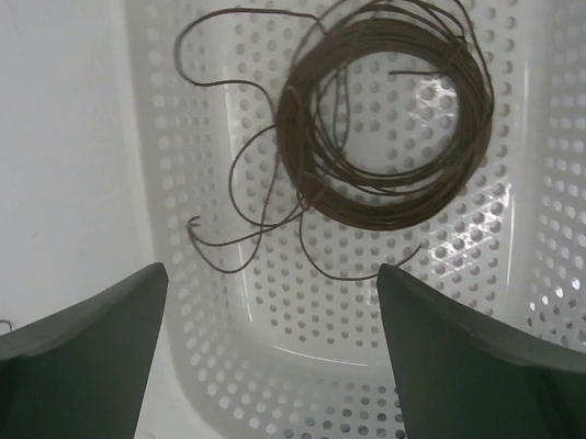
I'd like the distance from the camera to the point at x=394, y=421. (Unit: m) 0.280 metres
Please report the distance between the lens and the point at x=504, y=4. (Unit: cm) 24.5 centimetres
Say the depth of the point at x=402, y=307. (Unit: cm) 11.7 centimetres
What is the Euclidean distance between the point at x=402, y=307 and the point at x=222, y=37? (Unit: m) 0.230 metres
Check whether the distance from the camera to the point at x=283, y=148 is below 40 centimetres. yes
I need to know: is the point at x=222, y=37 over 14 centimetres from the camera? yes
